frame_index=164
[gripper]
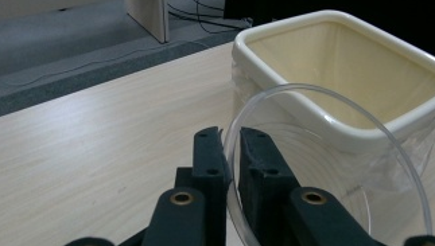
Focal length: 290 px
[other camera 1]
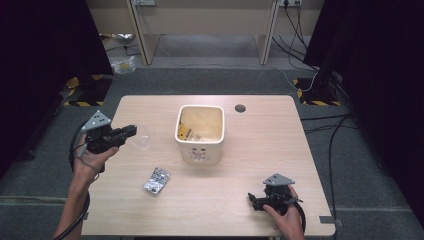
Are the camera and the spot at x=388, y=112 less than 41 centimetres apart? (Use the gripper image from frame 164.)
Yes
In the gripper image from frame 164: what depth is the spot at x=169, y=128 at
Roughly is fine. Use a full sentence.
The estimated depth of the spot at x=169, y=128 from the camera is 40 centimetres.
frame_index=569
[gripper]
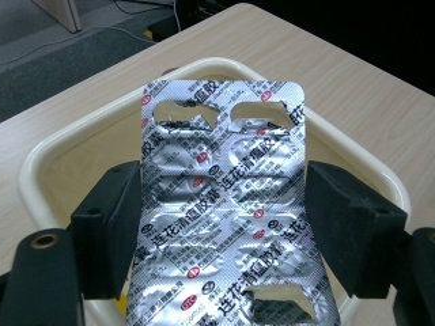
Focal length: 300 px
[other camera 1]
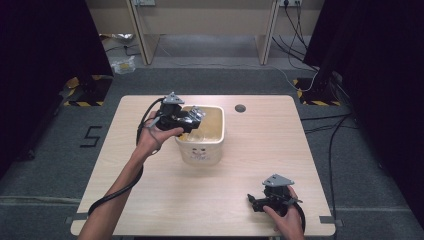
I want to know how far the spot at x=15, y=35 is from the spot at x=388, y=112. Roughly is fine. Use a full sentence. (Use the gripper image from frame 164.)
Measured in 3D, the distance from the spot at x=15, y=35 to the spot at x=388, y=112 is 223 centimetres.
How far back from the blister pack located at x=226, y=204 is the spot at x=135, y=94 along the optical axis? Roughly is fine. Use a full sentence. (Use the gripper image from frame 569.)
Subtracting the depth of the blister pack located at x=226, y=204 from that of the spot at x=135, y=94 gives 9 centimetres.
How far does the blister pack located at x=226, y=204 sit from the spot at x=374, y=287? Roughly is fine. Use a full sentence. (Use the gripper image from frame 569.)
Between the spot at x=374, y=287 and the blister pack located at x=226, y=204, the distance is 4 centimetres.
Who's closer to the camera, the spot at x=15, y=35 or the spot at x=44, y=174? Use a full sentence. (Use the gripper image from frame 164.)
Weighing the spot at x=15, y=35 against the spot at x=44, y=174 for camera distance, the nearer is the spot at x=44, y=174.
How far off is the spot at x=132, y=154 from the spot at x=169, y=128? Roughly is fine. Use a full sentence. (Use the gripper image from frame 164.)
Between the spot at x=169, y=128 and the spot at x=132, y=154, the distance is 6 centimetres.
